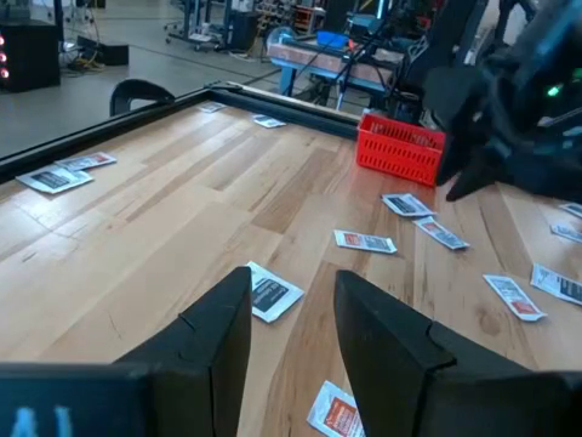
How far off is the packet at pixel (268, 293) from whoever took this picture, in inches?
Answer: About 12.8 inches
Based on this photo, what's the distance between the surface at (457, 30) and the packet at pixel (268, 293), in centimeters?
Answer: About 50.1 centimeters
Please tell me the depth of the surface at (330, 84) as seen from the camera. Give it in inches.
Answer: About 69.4 inches
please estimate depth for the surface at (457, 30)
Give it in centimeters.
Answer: About 58.9 centimeters
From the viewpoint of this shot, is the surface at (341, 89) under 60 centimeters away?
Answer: No
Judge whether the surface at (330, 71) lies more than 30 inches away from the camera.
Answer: Yes
